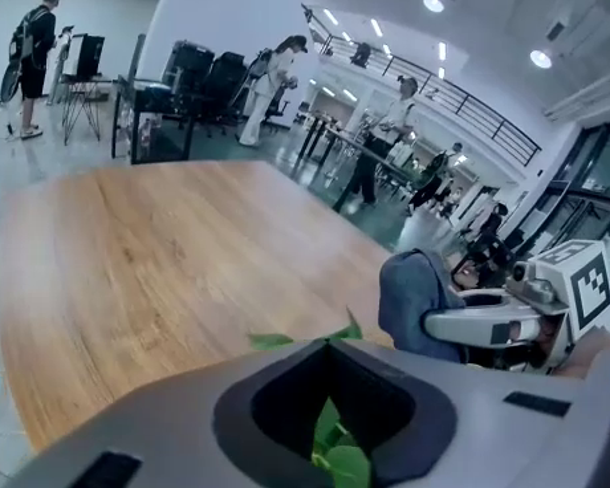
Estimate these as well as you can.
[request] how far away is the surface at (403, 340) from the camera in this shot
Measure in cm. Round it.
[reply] 16 centimetres.
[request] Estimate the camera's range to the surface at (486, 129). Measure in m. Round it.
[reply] Estimated at 3.97 metres.
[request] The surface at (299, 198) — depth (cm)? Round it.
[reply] 83 centimetres from the camera.
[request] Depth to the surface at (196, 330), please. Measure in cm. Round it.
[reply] 29 centimetres from the camera.
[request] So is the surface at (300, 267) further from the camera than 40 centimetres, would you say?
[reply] yes
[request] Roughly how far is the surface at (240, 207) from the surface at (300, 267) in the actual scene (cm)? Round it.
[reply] 26 centimetres
